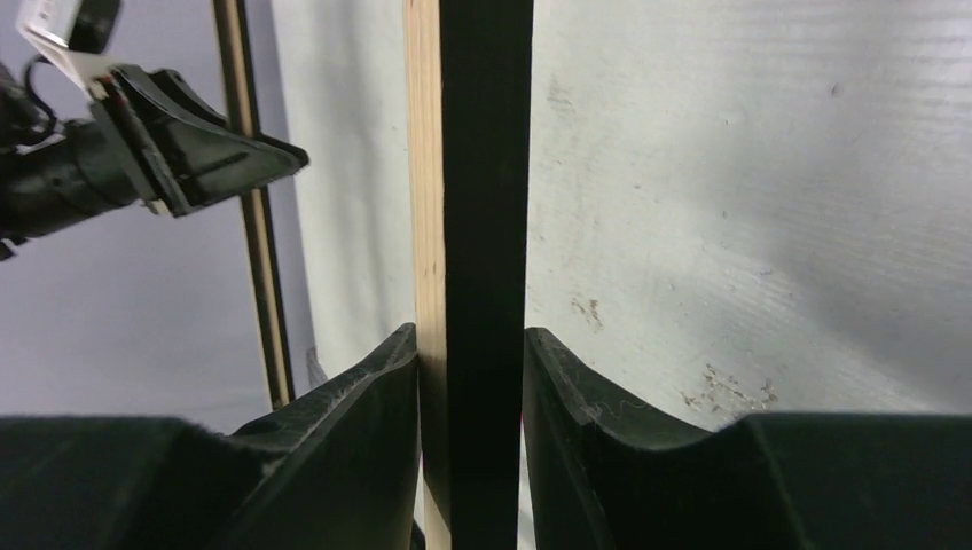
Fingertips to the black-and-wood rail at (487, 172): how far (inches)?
2.7 inches

